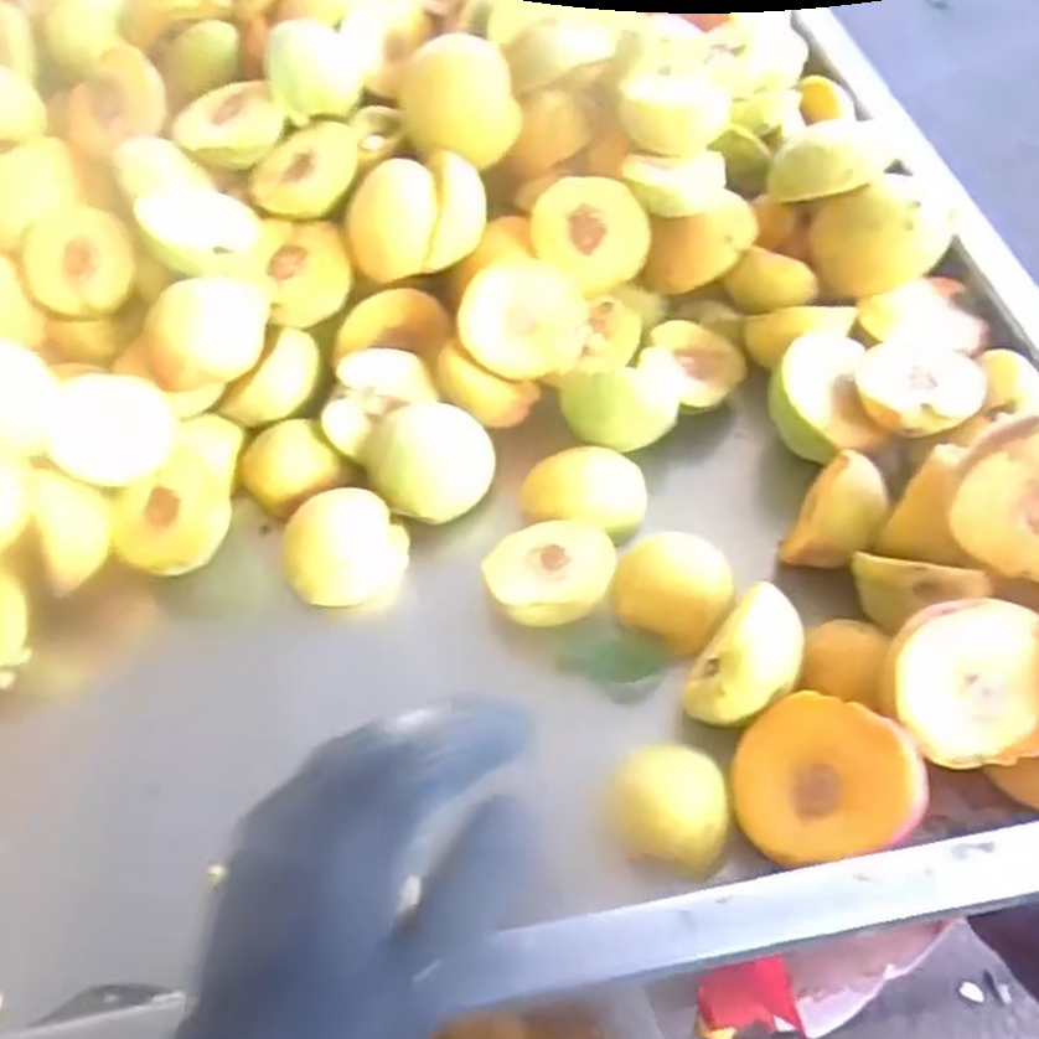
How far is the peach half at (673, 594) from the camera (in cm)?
44.4
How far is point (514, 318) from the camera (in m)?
0.504
